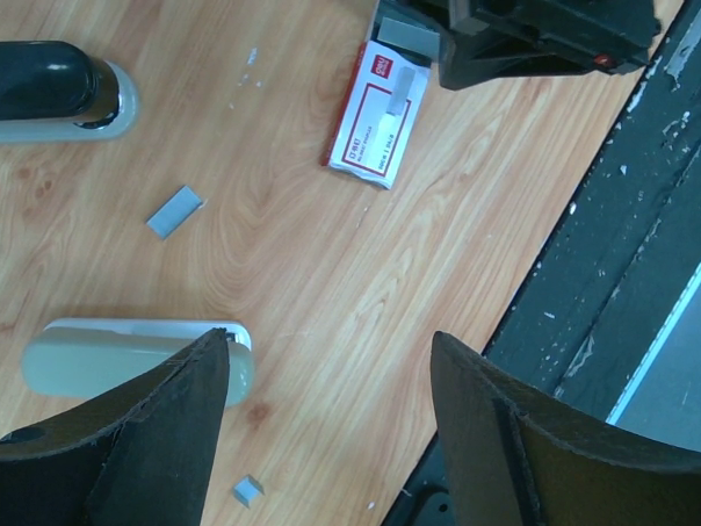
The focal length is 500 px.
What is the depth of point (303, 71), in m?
0.263
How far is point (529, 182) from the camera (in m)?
0.312
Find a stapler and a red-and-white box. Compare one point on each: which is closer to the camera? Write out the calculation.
Stapler: at (28, 92), depth ≈ 18.2 cm
Red-and-white box: at (387, 87), depth ≈ 26.3 cm
Comparison: 18.2 < 26.3
Closer to the camera: stapler
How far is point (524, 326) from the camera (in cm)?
33.2
